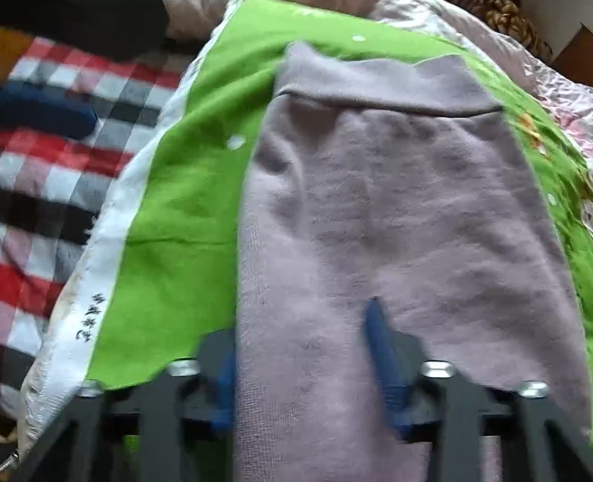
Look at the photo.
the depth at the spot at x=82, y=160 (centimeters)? 31
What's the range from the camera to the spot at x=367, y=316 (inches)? 4
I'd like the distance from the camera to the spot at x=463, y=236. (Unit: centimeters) 14
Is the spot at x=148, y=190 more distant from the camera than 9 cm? Yep.
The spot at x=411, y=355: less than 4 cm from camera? Nope.
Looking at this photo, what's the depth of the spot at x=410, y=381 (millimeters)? 72
